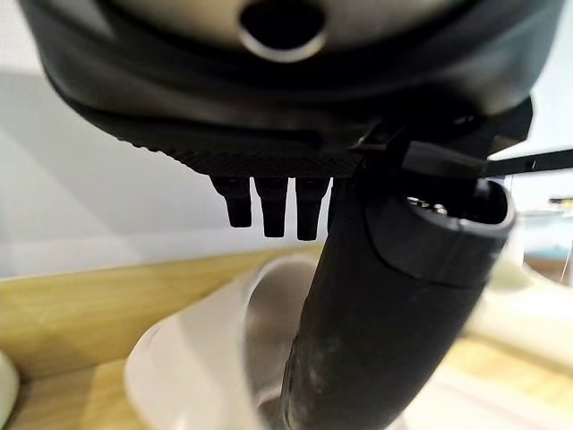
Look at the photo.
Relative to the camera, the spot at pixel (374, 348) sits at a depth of 6.8 cm.
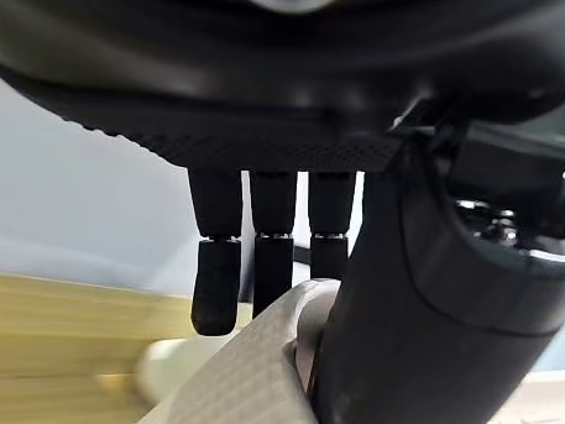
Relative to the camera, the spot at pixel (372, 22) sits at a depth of 4.7 cm.
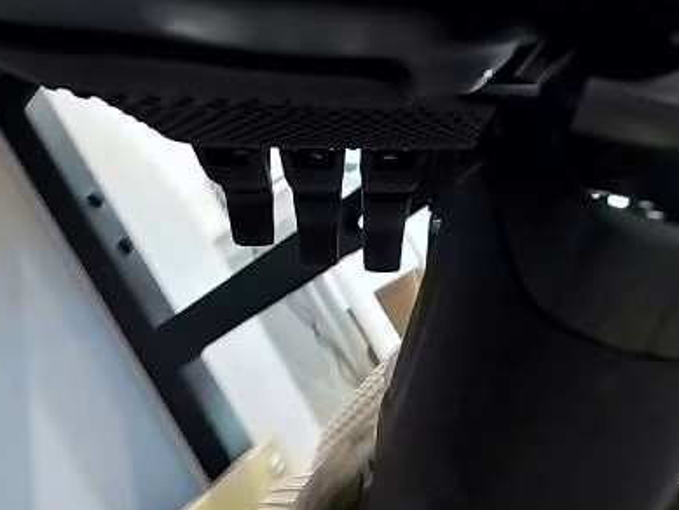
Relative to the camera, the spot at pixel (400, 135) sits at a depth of 8.0 cm.
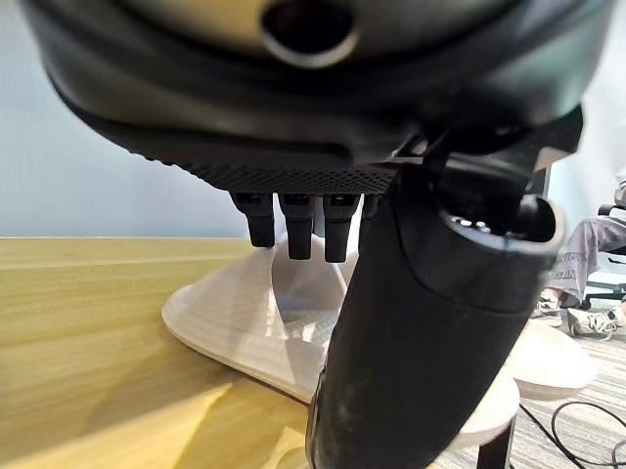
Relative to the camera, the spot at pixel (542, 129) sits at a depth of 5.3 cm.
